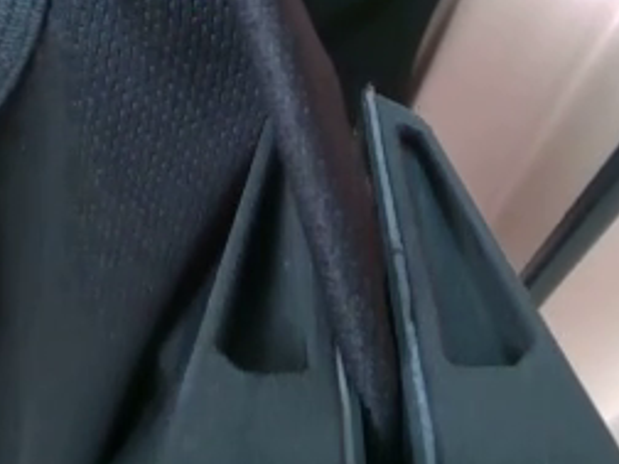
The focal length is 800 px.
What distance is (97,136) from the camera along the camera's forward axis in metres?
0.120

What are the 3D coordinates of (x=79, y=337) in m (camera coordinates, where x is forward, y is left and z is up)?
(0.142, 0.041, -0.019)

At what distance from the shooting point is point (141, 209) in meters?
0.125

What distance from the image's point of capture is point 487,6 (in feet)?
1.982

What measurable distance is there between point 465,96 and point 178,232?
583 mm

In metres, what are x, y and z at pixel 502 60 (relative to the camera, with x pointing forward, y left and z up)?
(0.640, -0.158, 0.141)

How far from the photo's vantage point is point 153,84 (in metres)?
0.116

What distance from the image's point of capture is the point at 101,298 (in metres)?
0.135

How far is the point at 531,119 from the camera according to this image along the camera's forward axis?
68.1cm

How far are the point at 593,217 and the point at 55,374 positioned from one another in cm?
26.4

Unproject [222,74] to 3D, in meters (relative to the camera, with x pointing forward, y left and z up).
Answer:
(0.116, 0.013, 0.023)

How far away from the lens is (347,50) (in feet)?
2.056

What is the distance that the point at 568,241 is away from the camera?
36.5 cm

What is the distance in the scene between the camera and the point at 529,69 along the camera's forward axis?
25.22 inches

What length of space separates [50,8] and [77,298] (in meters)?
0.051
